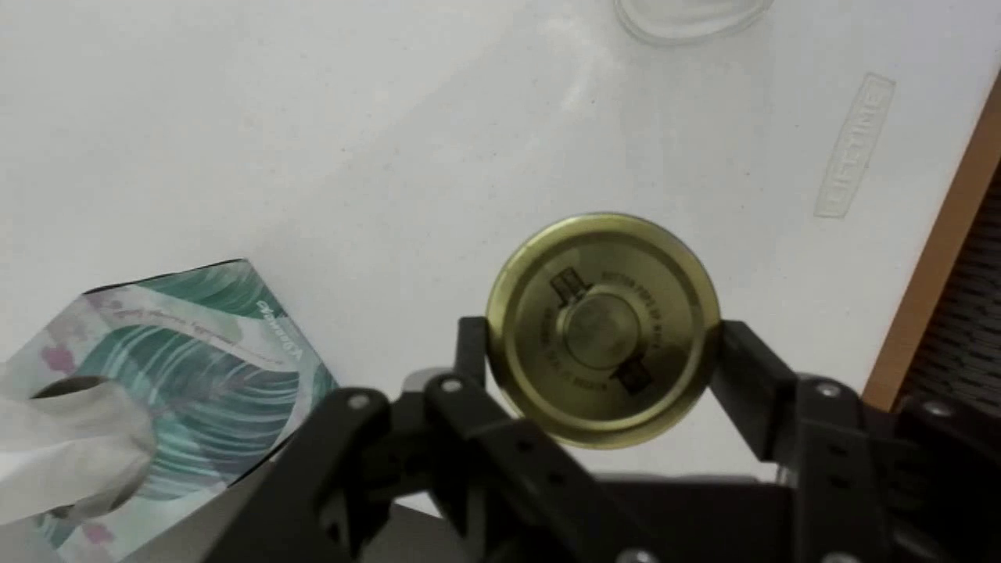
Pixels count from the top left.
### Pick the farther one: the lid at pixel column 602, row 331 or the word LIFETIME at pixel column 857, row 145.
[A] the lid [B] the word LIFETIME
B

